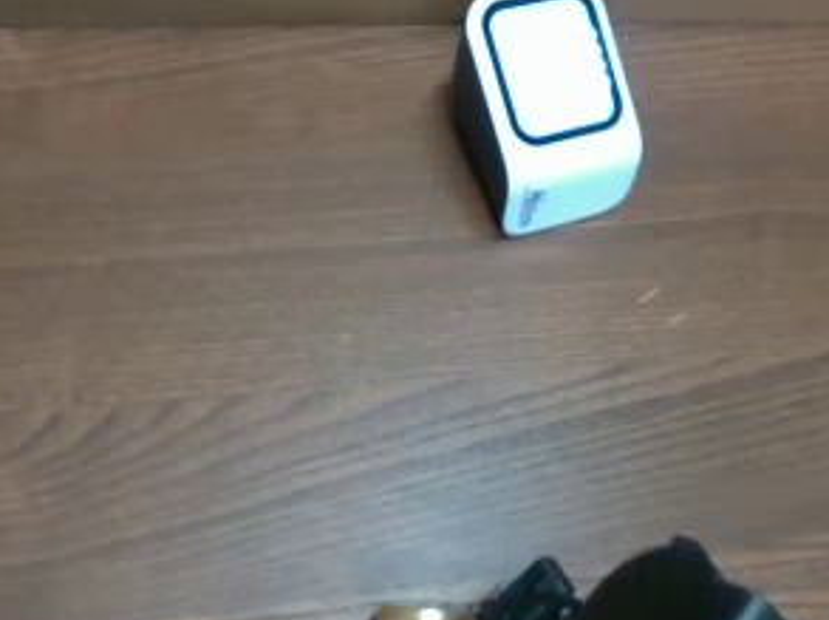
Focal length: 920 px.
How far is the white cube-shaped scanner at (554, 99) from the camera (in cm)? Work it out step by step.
True span ≈ 10.5 cm
Edges: (457, 127), (623, 80)
Apparent span = √((623 - 457)² + (127 - 80)²) = 173 px
Distance from the camera = focal length × true span / apparent span = 920 × 10.5 / 173 = 55.8 cm
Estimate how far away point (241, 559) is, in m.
0.492
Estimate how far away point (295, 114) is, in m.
0.582
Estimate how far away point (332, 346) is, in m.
0.538
